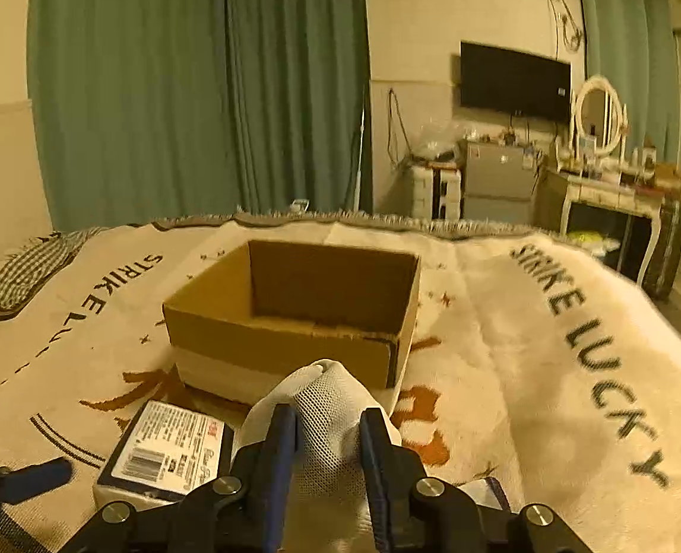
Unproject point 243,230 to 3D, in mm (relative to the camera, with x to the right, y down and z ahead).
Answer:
(-210, -103, 781)

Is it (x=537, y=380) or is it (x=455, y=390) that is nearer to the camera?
(x=537, y=380)

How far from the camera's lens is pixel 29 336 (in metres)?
0.42

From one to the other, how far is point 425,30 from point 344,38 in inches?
20.07

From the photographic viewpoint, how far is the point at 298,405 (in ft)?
0.38

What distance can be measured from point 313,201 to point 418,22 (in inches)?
55.79

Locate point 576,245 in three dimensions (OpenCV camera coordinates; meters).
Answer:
(0.538, -0.086, 0.711)

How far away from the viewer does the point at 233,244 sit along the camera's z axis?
0.73 meters

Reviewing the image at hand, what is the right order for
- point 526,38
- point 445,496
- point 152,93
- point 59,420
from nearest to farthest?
point 445,496 < point 59,420 < point 152,93 < point 526,38

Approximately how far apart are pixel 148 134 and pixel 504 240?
1554 mm

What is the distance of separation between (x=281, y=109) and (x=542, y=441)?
7.927 feet

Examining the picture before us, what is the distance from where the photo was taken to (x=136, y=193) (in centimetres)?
141.8

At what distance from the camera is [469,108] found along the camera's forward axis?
6.536ft

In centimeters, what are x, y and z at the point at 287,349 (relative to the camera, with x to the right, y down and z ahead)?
(-4.2, 5.7, 28.1)

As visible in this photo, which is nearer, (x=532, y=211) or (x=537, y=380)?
(x=537, y=380)

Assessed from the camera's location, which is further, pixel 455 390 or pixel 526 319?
pixel 526 319

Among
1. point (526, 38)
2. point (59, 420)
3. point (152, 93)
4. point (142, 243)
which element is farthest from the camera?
point (526, 38)

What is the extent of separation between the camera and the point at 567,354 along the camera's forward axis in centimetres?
31.6

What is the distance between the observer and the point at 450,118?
2.05m

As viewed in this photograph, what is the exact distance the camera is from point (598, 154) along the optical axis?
1.83m

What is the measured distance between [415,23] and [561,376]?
90.85 inches

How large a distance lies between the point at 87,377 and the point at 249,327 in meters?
0.27

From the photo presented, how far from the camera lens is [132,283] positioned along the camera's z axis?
23.06 inches
